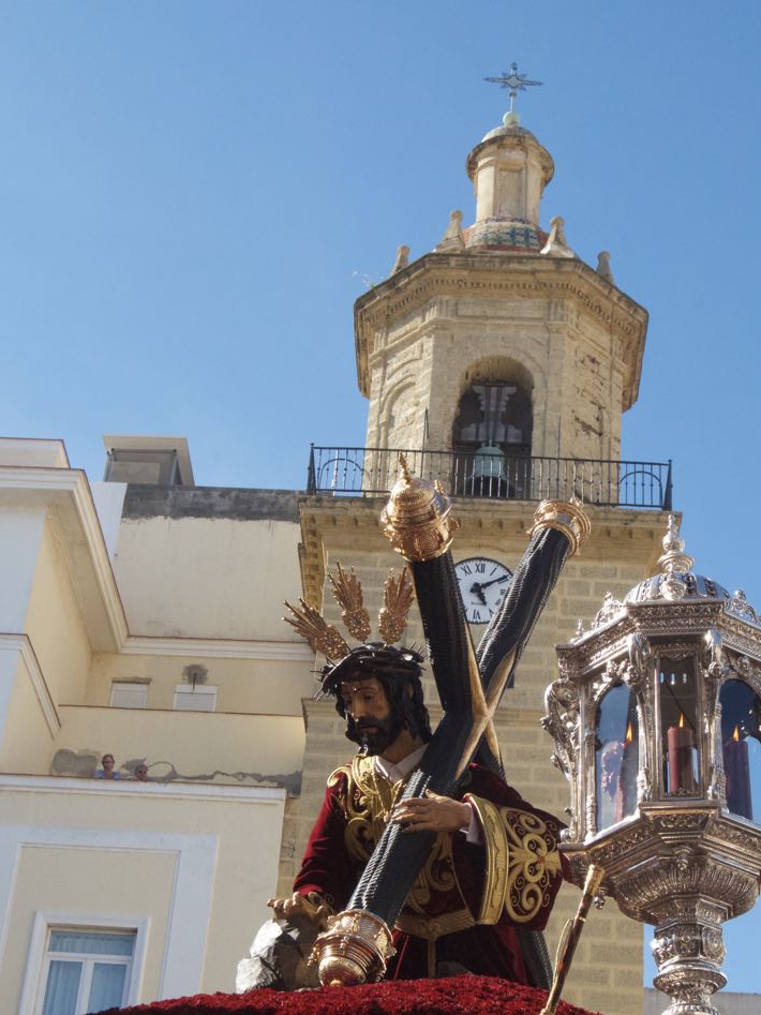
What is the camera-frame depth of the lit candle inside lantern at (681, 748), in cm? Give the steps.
Opposite edges: (680, 713), (682, 793)
Real span parallel to the image plane ≈ 22.7 cm
Apparent span = √((682 - 680)² + (793 - 713)²) = 80 px
Focal length ≈ 1940 px
Distance = focal length · real span / apparent span = 1940 · 22.7 / 80 = 550.5 cm
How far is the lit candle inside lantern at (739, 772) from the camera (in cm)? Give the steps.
Opposite edges: (735, 725), (741, 816)
Real span parallel to the image plane ≈ 26.0 cm
Apparent span = √((741 - 735)² + (816 - 725)²) = 91 px
Distance = focal length · real span / apparent span = 1940 · 26.0 / 91 = 554.3 cm
